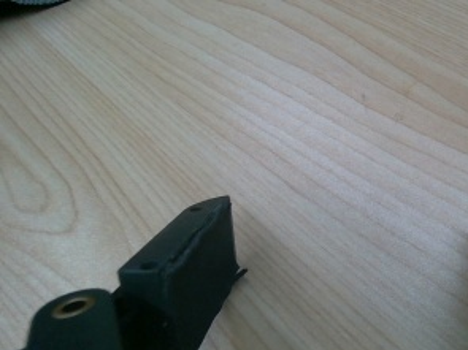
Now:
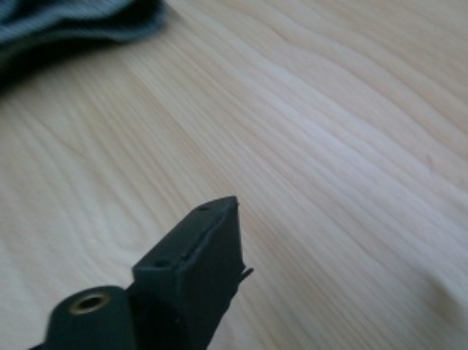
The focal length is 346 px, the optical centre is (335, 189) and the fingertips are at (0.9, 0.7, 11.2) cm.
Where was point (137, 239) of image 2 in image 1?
[41, 202]
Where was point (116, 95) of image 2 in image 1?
[22, 60]
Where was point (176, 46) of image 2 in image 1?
[93, 10]
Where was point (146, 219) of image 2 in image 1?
[52, 180]
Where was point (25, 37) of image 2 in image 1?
out of view
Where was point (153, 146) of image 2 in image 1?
[63, 107]
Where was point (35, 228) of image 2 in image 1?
out of view
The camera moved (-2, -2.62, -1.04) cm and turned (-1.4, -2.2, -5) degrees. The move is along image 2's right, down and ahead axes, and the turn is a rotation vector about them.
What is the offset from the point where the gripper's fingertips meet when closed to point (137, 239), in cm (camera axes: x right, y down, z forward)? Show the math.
In image 1: (41, 202)
Lens distortion: small
Corrected for the turn = (41, 202) rotated by (1.4, 2.2, 5) degrees = (63, 169)
Shift in x = 63 - 137 = -74 px
Pixels from centre = 63 - 335 = -272 px
Depth = (focal length * move right - pixels from centre * move ahead) / shift = (346 * (-2) - (-272) * (-1.04)) / (-74) = (-692 - 282.88) / (-74) = -974.88 / (-74) = 13.2 cm
Right of the camera = (x - centre x) * depth / focal length = (137 - 335) * 13.2 / 346 = -7.6 cm
Down from the camera = (y - centre y) * depth / focal length = (239 - 189) * 13.2 / 346 = 1.9 cm
From the fingertips = (right, down, depth) - fingertips = (-7.6, 1.9, 13.2) - (0.9, 0.7, 11.2) = (-8.5, 1.2, 2.0) cm
Between the fingers? no
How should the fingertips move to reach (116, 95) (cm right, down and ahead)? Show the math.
In image 1: (22, 60)
Lens distortion: small
Corrected for the turn = (22, 60) rotated by (1.4, 2.2, 5) degrees = (55, 29)
Shift in y = 29 - 95 = -66 px
Pixels from centre = 29 - 189 = -160 px
Depth = (focal length * move down - pixels from centre * move ahead) / shift = (346 * (-2.62) - (-160) * (-1.04)) / (-66) = (-906.52 - 166.4) / (-66) = -1072.92 / (-66) = 16.3 cm
Right of the camera ~ -10.5 cm
Down from the camera ~ -4.5 cm
From the fingertips = (right, down, depth) - fingertips = (-10.5, -4.5, 16.3) - (0.9, 0.7, 11.2) = (-11.4, -5.2, 5.1) cm
Between the fingers? no
